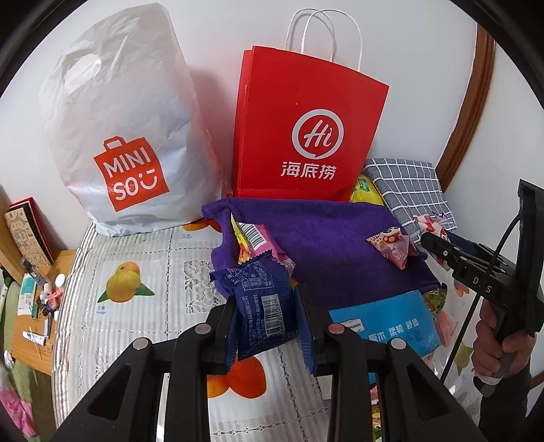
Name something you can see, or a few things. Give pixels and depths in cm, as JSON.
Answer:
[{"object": "white MINISO plastic bag", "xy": [119, 129], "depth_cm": 16.7}, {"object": "blue tissue pack", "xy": [391, 323], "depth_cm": 18.0}, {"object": "purple towel", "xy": [323, 235], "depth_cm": 34.8}, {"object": "small patterned packet", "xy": [391, 247], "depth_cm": 30.9}, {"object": "red paper bag", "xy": [303, 129], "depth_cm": 27.0}, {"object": "dark blue snack packet", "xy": [262, 299], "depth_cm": 9.7}]

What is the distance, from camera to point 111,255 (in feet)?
0.82

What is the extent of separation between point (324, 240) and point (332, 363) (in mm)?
290

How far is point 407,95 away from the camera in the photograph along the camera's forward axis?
33.8 centimetres

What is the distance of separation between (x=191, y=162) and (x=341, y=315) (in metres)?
0.25

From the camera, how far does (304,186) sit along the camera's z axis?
13.69 inches

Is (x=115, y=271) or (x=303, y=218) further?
(x=303, y=218)

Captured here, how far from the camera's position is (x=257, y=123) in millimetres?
252

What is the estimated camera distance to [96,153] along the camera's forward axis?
0.18 meters

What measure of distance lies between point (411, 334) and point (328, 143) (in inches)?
11.28

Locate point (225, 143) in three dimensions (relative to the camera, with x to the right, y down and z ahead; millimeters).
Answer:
(-80, -174, 360)

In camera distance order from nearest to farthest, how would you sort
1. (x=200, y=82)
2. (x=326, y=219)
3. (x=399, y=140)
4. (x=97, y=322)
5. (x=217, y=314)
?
1. (x=217, y=314)
2. (x=97, y=322)
3. (x=200, y=82)
4. (x=326, y=219)
5. (x=399, y=140)

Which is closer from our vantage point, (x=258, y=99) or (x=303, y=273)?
(x=258, y=99)

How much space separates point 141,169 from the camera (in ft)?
0.73

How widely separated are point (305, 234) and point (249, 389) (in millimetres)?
248

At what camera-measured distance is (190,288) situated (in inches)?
9.65

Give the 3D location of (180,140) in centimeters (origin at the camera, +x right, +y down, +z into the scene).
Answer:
(-10.2, -11.2, 21.1)

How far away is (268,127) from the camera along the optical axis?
0.26m
